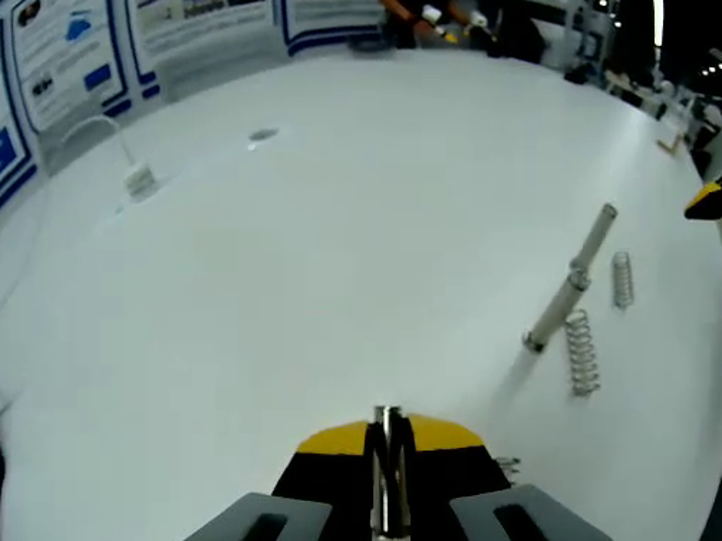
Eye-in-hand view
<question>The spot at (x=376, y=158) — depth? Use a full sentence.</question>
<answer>The distance between the lens and the spot at (x=376, y=158) is 0.30 m.</answer>
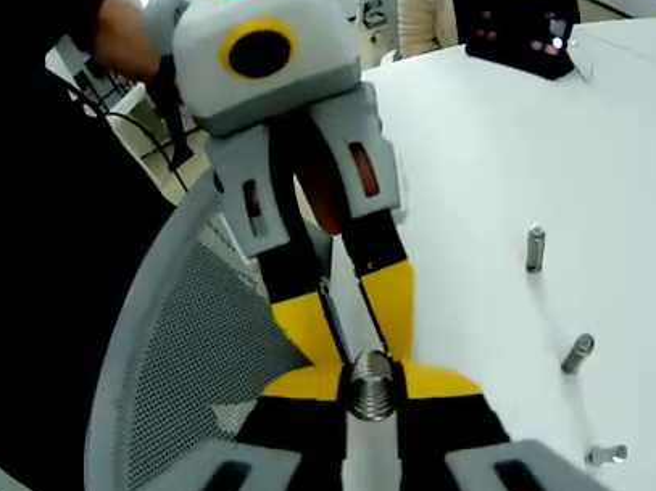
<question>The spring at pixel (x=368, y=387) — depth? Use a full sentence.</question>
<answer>The distance between the lens and the spring at pixel (x=368, y=387) is 0.11 m.</answer>
